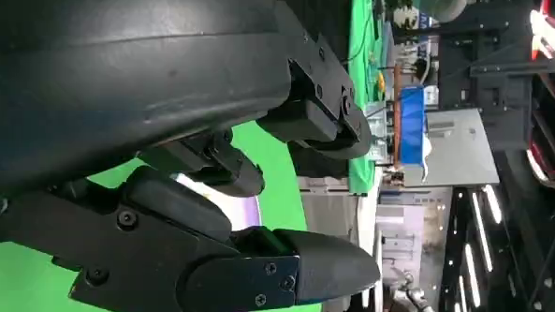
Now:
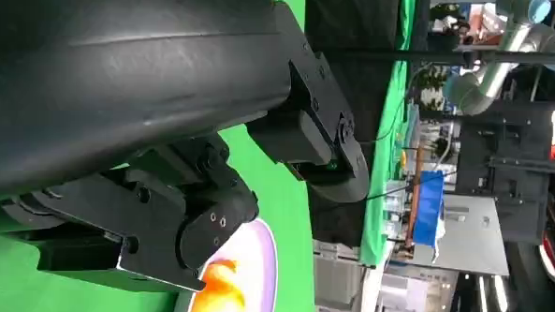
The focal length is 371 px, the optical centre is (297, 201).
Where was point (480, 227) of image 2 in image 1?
[467, 139]
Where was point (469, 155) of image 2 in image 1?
[448, 67]
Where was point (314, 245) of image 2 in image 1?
[302, 184]
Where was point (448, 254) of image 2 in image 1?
[438, 171]
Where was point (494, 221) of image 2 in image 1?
[480, 132]
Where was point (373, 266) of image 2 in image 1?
[365, 193]
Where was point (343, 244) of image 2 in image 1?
[331, 176]
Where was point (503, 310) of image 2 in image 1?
[497, 221]
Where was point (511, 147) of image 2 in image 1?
[491, 53]
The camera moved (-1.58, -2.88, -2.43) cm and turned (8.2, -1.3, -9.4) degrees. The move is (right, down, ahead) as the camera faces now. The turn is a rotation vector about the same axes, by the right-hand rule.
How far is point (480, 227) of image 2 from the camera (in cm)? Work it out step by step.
Same point in image 1: (467, 139)
Lens distortion: small
With the camera's turn undone = (467, 139) rotated by (-8.2, 1.3, 9.4) degrees = (479, 221)
Parallax in y = 221 − 227 = -6 px, too small to triangulate
Estimated depth ≈ 160.7 cm
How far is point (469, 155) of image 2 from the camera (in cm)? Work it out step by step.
Same point in image 1: (448, 67)
Lens distortion: small
With the camera's turn undone = (448, 67) rotated by (-8.2, 1.3, 9.4) degrees = (468, 149)
Parallax in y = 149 − 155 = -6 px, too small to triangulate
Estimated depth ≈ 241.1 cm
